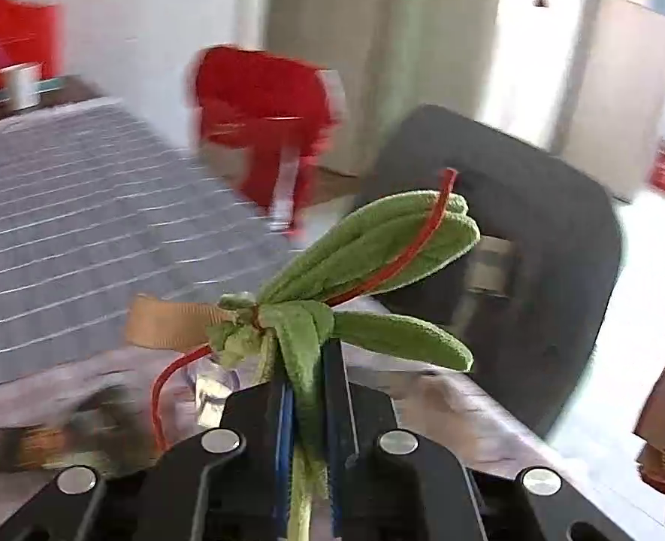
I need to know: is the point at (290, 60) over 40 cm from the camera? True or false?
True

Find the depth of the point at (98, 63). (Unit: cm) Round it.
Around 111 cm

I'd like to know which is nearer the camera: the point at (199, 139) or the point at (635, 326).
The point at (199, 139)

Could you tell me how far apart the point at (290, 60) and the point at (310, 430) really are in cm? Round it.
Around 100 cm

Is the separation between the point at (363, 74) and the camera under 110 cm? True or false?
False

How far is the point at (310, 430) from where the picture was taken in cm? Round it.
Around 10 cm

